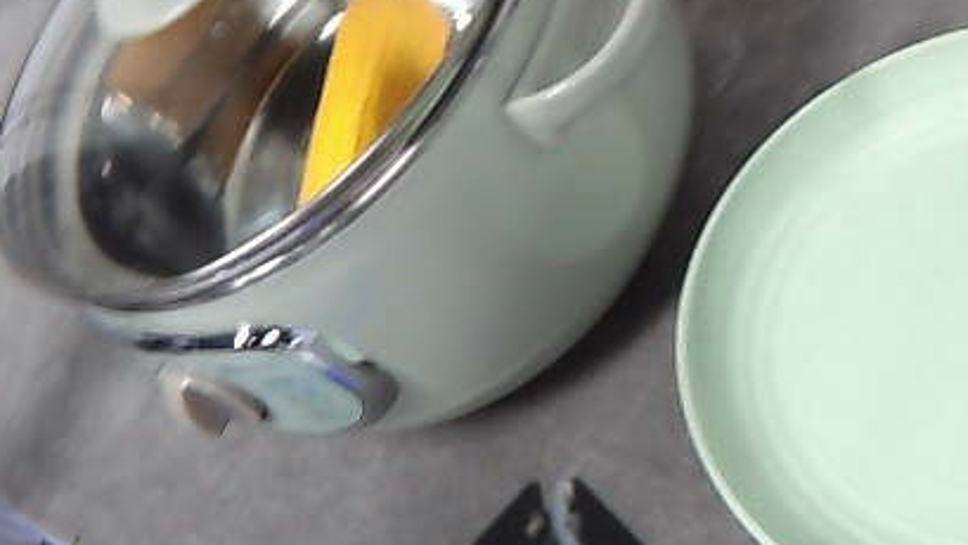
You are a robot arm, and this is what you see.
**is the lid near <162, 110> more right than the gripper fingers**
no

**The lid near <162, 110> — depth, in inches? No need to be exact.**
18 in

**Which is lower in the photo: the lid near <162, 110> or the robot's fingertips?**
the robot's fingertips

